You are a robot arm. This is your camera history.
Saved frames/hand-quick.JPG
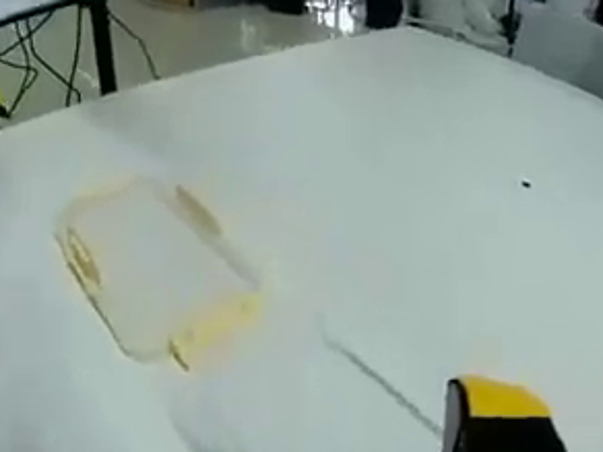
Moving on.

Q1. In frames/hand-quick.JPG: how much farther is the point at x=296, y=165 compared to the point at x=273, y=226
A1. 7.9 cm

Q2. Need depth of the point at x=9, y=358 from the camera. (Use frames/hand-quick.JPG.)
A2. 22.3 cm

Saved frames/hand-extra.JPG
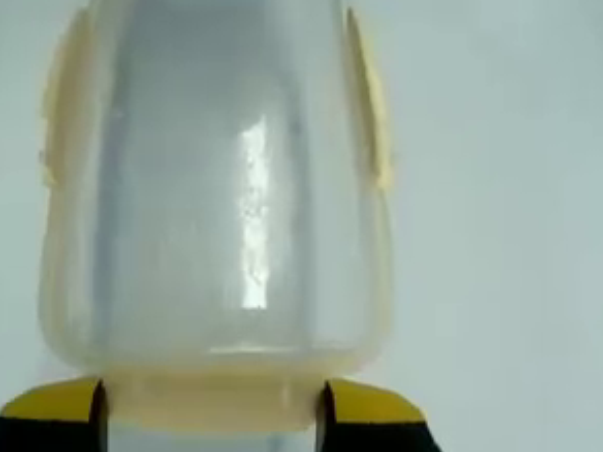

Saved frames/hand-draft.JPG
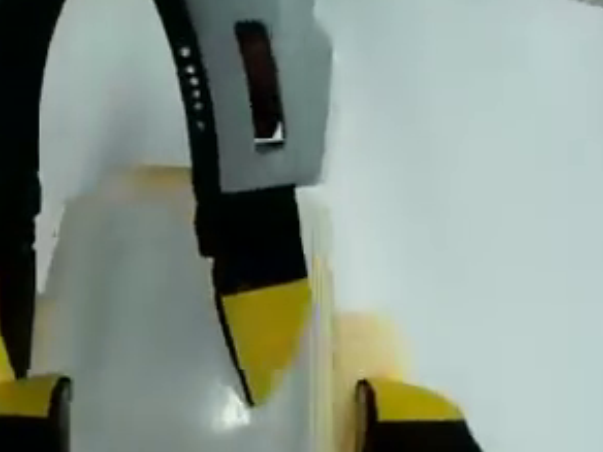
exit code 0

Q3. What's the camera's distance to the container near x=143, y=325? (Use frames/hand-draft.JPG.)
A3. 20.9 cm

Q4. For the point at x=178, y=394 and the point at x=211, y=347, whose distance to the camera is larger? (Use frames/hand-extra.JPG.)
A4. The point at x=211, y=347

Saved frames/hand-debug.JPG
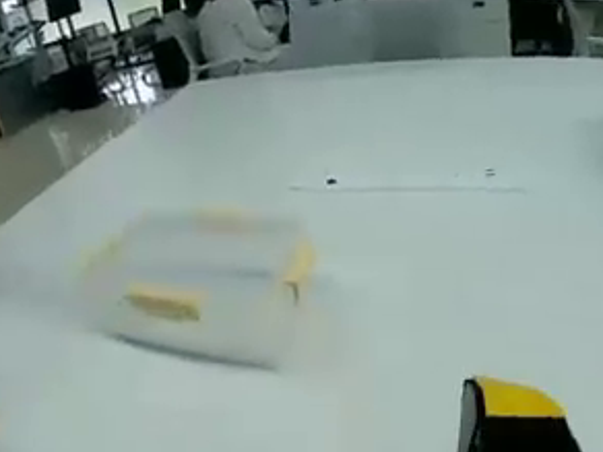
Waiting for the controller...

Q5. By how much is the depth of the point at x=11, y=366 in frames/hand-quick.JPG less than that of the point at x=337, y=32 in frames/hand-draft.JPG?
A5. 13.4 cm

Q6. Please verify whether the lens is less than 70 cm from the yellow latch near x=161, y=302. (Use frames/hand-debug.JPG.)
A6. Yes

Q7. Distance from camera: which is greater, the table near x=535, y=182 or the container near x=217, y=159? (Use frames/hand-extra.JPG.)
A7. The table

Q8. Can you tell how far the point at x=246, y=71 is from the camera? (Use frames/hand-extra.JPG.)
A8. 18.5 cm

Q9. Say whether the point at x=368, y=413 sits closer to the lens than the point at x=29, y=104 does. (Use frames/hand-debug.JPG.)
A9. Yes

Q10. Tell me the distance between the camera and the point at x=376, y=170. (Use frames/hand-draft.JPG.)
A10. 28.1 cm

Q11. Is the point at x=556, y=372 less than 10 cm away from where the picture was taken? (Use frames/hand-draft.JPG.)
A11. No

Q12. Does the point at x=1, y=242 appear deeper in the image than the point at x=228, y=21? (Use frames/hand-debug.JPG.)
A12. No

